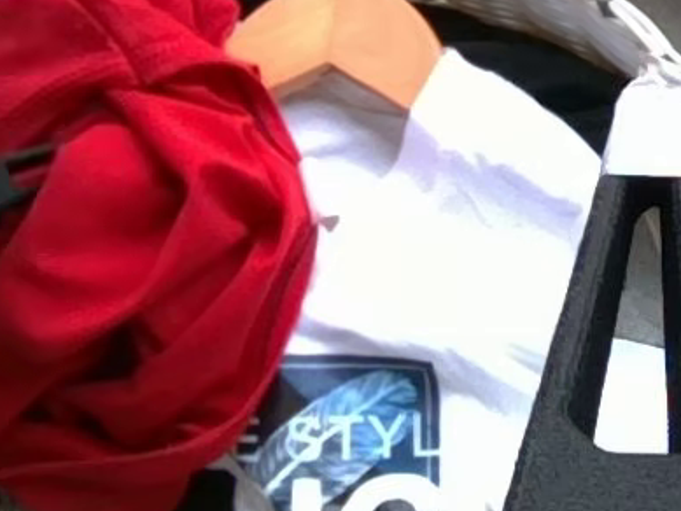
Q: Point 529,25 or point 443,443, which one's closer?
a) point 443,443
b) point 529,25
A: a
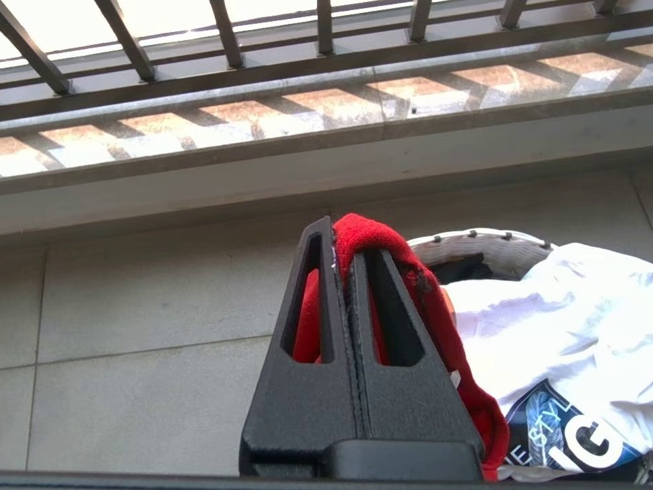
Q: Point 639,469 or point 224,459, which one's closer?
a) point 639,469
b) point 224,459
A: a
